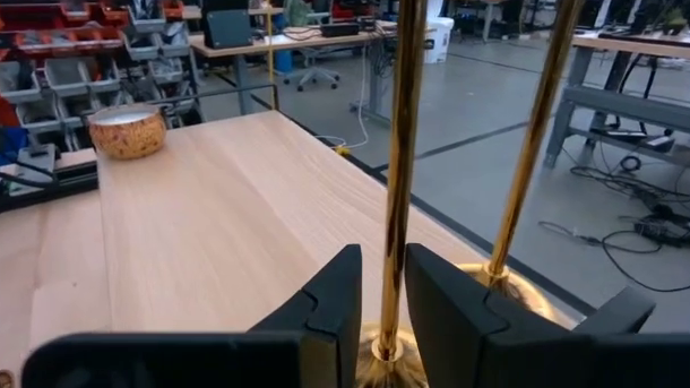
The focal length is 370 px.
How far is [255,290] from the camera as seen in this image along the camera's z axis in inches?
7.89

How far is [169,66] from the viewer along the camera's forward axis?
2007 mm

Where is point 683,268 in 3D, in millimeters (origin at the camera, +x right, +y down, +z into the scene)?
(1526, 336, 1621)

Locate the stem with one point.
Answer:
[404,124]

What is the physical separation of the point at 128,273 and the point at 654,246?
7.430ft

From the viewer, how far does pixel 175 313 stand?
0.612ft

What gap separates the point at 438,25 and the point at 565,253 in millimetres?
3962

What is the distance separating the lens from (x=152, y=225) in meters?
0.252

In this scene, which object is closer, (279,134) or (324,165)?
(324,165)

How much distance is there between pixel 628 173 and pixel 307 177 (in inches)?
108.36

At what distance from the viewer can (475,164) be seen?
251.6 centimetres

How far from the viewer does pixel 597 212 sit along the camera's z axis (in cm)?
200.9

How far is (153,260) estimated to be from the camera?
0.221 meters

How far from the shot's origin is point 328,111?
346.9 centimetres

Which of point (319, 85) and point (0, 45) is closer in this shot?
point (0, 45)

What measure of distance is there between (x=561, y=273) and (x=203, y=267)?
69.91 inches

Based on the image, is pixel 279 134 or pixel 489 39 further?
pixel 489 39

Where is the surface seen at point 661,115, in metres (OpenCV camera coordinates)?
(1.753, -0.433, 2.000)
